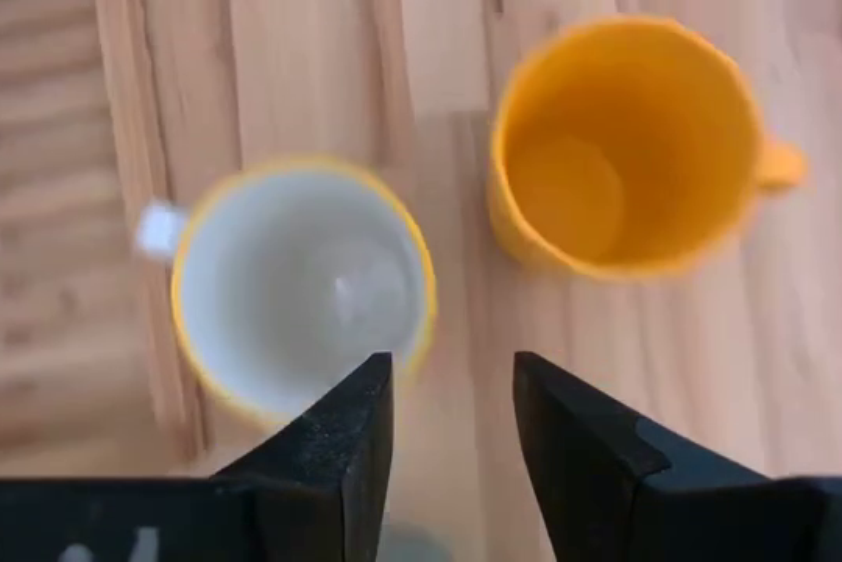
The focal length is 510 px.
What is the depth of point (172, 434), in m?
0.248
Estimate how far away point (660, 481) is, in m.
0.057
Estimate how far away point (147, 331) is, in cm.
26.8
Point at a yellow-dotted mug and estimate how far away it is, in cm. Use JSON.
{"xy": [638, 158], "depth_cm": 23.2}
